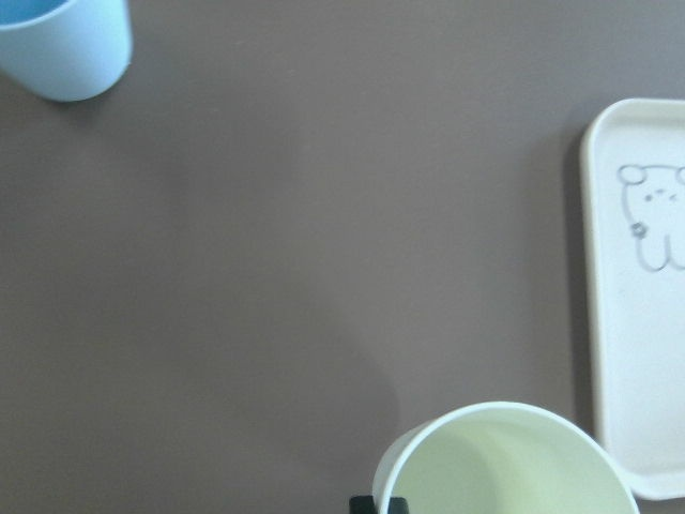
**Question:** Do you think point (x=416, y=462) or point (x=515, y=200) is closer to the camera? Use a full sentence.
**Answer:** Comparing point (x=416, y=462) with point (x=515, y=200), the nearer to the camera is point (x=416, y=462).

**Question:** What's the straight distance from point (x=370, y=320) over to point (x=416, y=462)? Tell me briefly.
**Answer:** The straight-line distance between point (x=370, y=320) and point (x=416, y=462) is 7.2 centimetres.

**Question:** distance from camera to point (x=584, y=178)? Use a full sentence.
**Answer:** The estimated depth of point (x=584, y=178) from the camera is 28.7 centimetres.

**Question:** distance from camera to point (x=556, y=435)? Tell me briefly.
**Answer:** Point (x=556, y=435) is at a depth of 18.8 centimetres.

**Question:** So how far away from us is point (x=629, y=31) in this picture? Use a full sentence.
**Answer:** The distance between the camera and point (x=629, y=31) comes out to 31.2 centimetres.

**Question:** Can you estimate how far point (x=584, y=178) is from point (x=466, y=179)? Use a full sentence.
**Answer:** The vector from point (x=466, y=179) to point (x=584, y=178) has a length of 7.1 centimetres.

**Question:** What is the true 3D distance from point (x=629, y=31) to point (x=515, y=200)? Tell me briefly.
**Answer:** The distance of point (x=629, y=31) from point (x=515, y=200) is about 14.1 centimetres.

